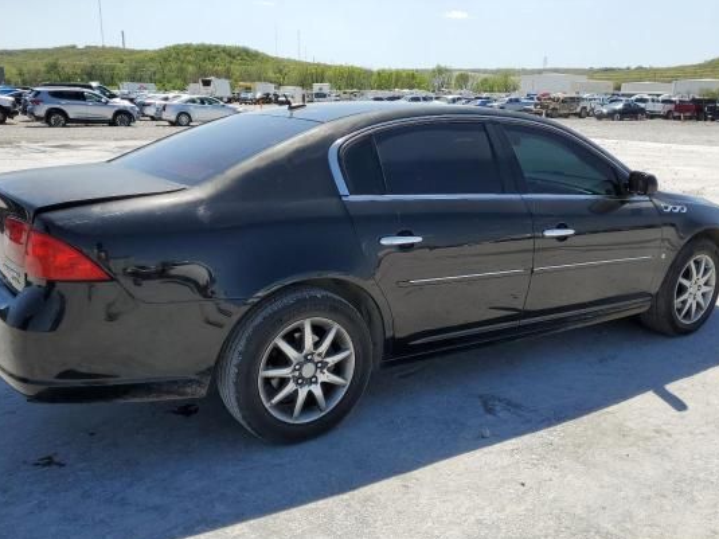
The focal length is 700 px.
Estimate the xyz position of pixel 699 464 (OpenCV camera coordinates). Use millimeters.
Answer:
(1614, 925, 3321)

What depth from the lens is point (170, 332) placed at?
2941 millimetres

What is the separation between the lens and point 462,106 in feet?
13.3

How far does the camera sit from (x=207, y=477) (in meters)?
3.06

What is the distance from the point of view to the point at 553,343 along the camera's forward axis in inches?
192

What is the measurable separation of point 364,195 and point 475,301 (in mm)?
897

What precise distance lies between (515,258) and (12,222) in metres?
2.55

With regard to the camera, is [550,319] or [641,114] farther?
[641,114]

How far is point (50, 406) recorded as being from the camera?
3.66 metres

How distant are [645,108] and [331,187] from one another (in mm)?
54617

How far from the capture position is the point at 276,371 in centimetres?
321

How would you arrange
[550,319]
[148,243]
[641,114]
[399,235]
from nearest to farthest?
1. [148,243]
2. [399,235]
3. [550,319]
4. [641,114]

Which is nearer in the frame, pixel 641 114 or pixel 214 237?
pixel 214 237

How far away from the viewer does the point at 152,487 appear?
297 cm

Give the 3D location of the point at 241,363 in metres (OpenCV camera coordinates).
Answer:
(-0.53, 0.42, 3.09)

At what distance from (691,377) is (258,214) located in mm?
2944

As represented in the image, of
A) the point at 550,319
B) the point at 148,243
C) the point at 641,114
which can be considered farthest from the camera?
the point at 641,114

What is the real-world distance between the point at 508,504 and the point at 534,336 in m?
1.45

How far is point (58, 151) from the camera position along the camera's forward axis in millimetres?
18063

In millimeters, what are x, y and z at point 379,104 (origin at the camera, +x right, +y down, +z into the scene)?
(116, -955, 4036)

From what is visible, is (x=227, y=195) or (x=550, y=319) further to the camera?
(x=550, y=319)

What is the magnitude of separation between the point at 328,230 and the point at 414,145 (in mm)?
785

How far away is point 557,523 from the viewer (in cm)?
282
